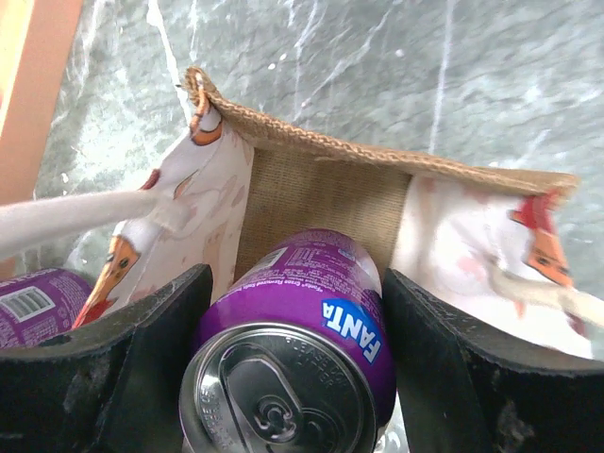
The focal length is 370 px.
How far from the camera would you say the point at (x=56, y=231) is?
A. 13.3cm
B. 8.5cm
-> B
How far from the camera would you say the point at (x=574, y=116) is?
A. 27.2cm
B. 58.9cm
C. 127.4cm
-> A
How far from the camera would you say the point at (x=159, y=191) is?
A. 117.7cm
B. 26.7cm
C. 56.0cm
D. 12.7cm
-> D
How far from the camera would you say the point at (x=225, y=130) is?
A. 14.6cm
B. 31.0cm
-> A
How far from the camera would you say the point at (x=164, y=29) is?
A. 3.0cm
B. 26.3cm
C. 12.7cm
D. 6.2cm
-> B
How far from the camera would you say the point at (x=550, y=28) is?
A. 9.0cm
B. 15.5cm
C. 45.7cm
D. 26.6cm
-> D
